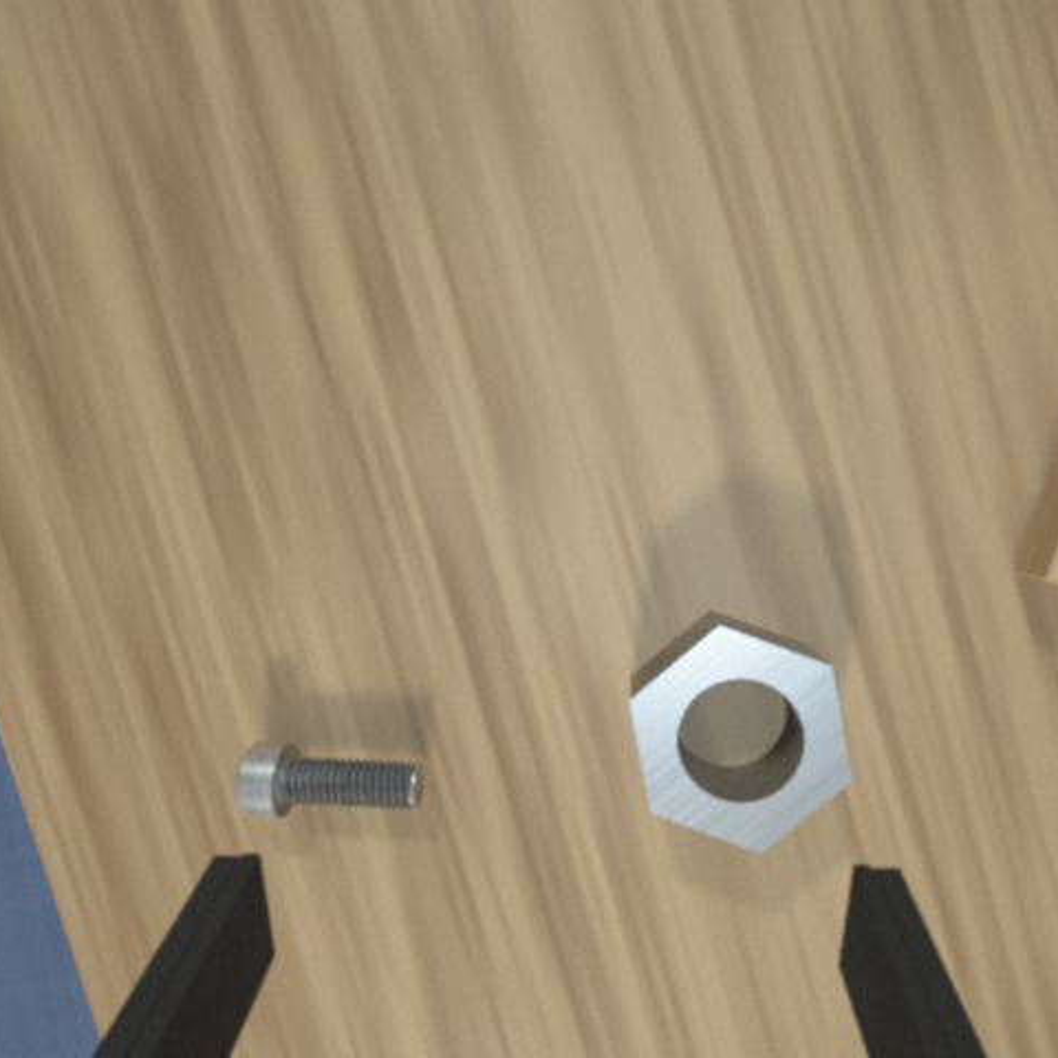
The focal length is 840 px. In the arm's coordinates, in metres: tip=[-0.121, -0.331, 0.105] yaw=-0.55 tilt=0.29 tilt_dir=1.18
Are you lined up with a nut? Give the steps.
Nut: at (759, 783)
Spot straight below the gripper: (589, 725)
Gap right in the picture ≈ 0.035 m
Gap up in the picture ≈ -0.007 m
Picture right, in the arm's axes = (cos(yaw), sin(yaw)) = (cos(-0.55), sin(-0.55)) = (0.853, -0.523)
Picture up, in the arm's axes = (-sin(yaw), cos(yaw)) = (0.523, 0.853)
Move = gap right * picture right + gap up * picture up = 0.035 * (0.853, -0.523) + (-0.007) * (0.523, 0.853) = (0.026, -0.024) m
Target = tip + move = (-0.121, -0.331) + (0.026, -0.024) = (-0.095, -0.355) m
Distance to move = sqrt(0.026^2 + (-0.024)^2) = 0.035 m
Lined up (within 0.02 m)? 0.035 >= 0.02, so no
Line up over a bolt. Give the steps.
Bolt: at (320, 781)
Spot straight below the gripper: (589, 725)
Gap right in the picture ≈ -0.055 m
Gap up in the picture ≈ -0.009 m
Picture right, in the arm's axes = (cos(yaw), sin(yaw)) = (cos(-0.55), sin(-0.55)) = (0.853, -0.523)
Picture up, in the arm's axes = (-sin(yaw), cos(yaw)) = (0.523, 0.853)
Move = gap right * picture right + gap up * picture up = -0.055 * (0.853, -0.523) + (-0.009) * (0.523, 0.853) = (-0.052, 0.021) m
Target = tip + move = (-0.121, -0.331) + (-0.052, 0.021) = (-0.173, -0.310) m
Distance to move = sqrt((-0.052)^2 + 0.021^2) = 0.056 m
Lined up to begin with (within 0.02 m)? 0.056 >= 0.02, so no
